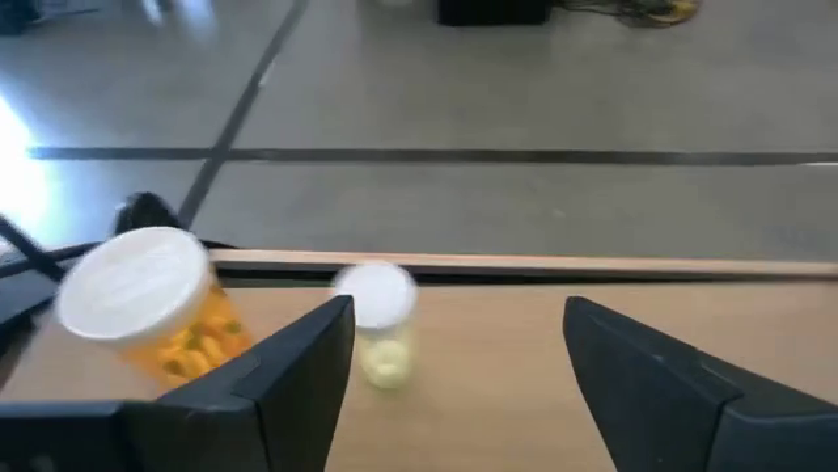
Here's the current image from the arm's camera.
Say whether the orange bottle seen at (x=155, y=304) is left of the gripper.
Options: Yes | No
Yes

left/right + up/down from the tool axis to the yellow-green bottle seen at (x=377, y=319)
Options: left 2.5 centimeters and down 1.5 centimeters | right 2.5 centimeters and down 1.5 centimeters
left 2.5 centimeters and down 1.5 centimeters

